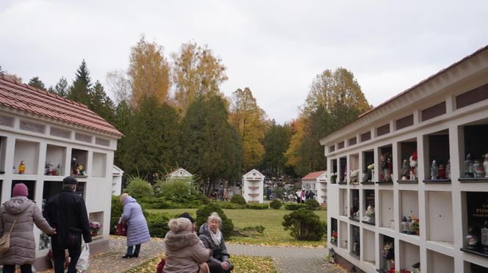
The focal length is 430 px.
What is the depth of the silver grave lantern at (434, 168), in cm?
644.5
